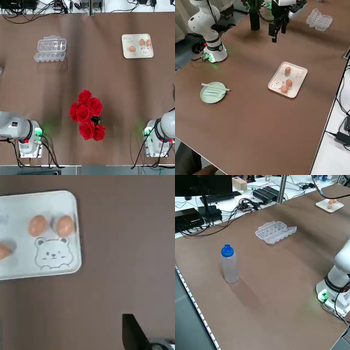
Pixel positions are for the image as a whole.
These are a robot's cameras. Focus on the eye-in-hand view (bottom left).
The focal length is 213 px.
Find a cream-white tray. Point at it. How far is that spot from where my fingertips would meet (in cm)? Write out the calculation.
Where the fingertips would meet: pixel (61, 315), depth ≈ 15.6 cm
Cream-white tray: pixel (15, 268), depth ≈ 57.6 cm
Ahead = object depth - fingertip depth = 57.6 - 15.6 = 42.0 cm
Right of the fingertips ≈ -14.9 cm
Down from the fingertips ≈ 1.8 cm
Total distance = √(ahead² + right² + down²) = √(42.0² + (-14.9)² + 1.8²) = 44.6 cm
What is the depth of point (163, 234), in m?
0.58
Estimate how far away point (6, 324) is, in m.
0.59
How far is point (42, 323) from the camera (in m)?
0.59
